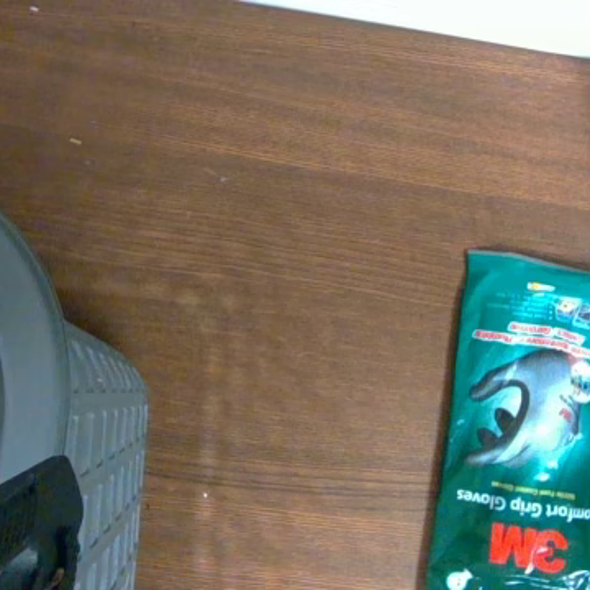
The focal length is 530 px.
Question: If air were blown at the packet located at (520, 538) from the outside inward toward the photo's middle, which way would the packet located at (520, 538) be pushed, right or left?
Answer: Left

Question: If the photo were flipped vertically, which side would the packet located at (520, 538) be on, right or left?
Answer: Right

